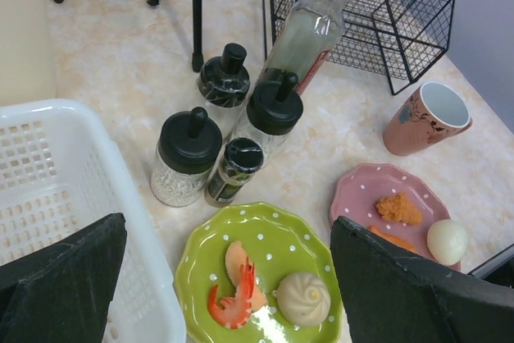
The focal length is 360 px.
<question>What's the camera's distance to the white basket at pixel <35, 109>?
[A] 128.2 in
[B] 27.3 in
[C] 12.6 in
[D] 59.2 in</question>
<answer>[C] 12.6 in</answer>
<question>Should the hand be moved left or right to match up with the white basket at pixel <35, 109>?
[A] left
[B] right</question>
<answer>[A] left</answer>
